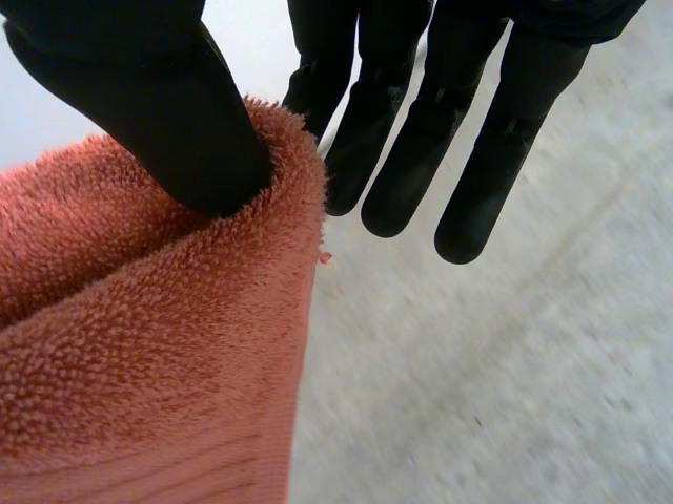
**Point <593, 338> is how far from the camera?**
Point <593, 338> sits about 580 mm away.

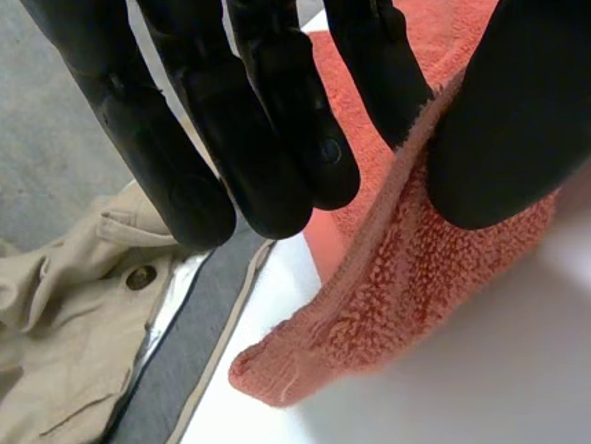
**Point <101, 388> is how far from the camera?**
Point <101, 388> sits about 253 mm away.

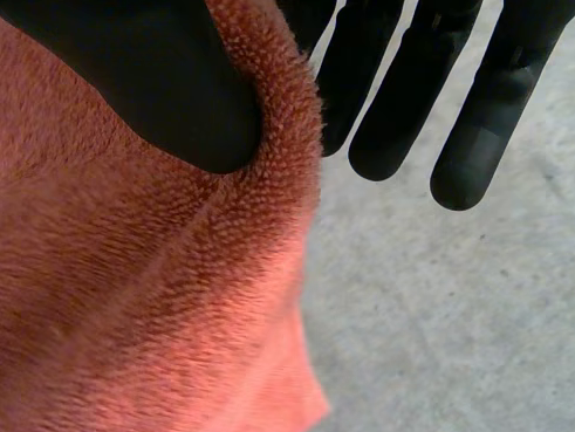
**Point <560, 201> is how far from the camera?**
Point <560, 201> sits about 602 mm away.

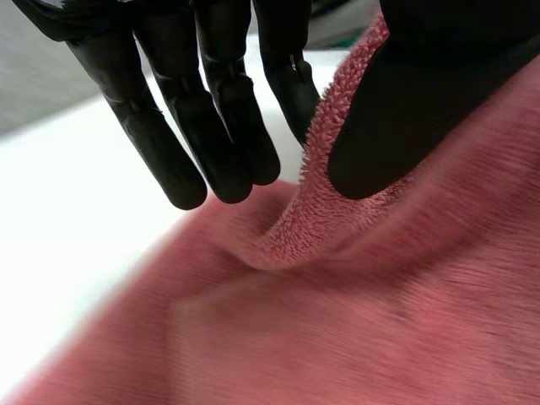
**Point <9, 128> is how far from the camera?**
Point <9, 128> sits about 506 mm away.

